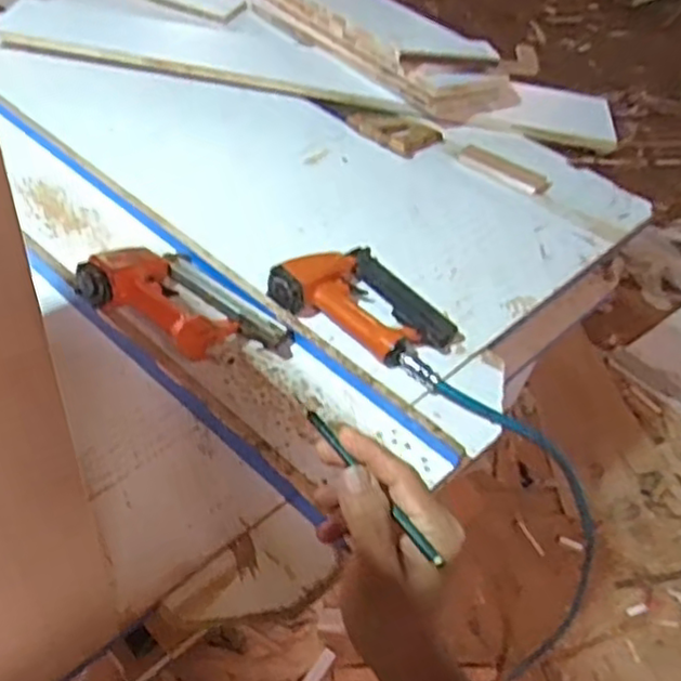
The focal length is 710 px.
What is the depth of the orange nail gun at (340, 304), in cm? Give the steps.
Endpoints: (284, 261), (449, 350)
Real span ≈ 24.6 cm
Apparent span = √((449 − 284)² + (350 − 261)²) = 187 px
Depth = focal length × real span ÷ apparent span = 710 × 24.6 ÷ 187 = 93.4 cm
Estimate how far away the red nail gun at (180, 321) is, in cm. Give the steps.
Endpoints: (92, 254), (288, 359)
Real span ≈ 27.6 cm
Apparent span = √((288 − 92)² + (359 − 254)²) = 222 px
Depth = focal length × real span ÷ apparent span = 710 × 27.6 ÷ 222 = 88.3 cm
